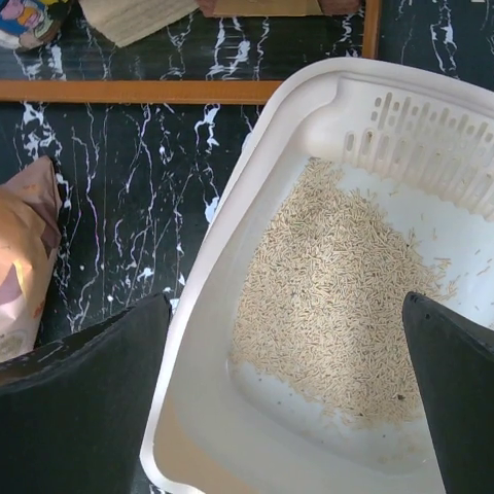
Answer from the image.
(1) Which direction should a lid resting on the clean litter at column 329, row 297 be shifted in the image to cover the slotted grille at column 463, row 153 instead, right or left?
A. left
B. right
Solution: B
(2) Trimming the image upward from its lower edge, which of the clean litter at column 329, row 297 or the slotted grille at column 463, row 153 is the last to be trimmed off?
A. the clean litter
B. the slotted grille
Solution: B
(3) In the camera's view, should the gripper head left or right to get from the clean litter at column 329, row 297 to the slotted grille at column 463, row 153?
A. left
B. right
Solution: B
